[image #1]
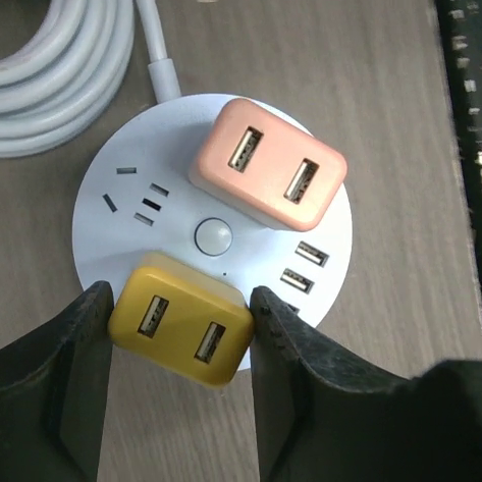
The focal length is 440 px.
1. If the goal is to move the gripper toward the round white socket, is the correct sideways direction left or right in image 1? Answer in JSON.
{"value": "left"}
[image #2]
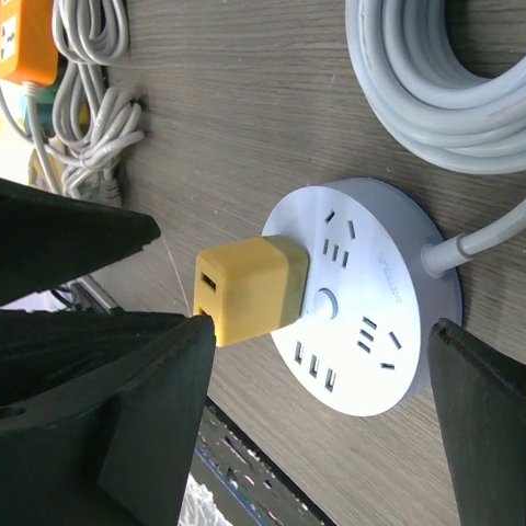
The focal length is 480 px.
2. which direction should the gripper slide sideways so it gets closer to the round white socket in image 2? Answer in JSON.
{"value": "right"}
